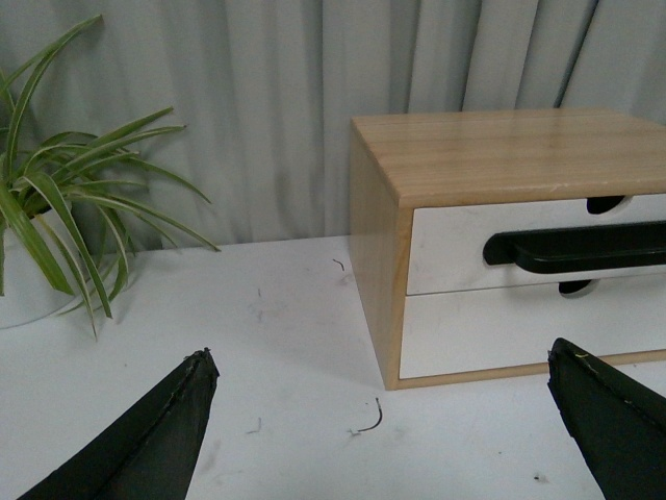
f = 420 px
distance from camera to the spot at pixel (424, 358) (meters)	0.39
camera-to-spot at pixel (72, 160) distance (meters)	0.50
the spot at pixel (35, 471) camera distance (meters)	0.35
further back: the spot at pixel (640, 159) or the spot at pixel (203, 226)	spot at pixel (203, 226)
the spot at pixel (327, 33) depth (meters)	0.51
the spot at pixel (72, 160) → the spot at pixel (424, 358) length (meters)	0.47
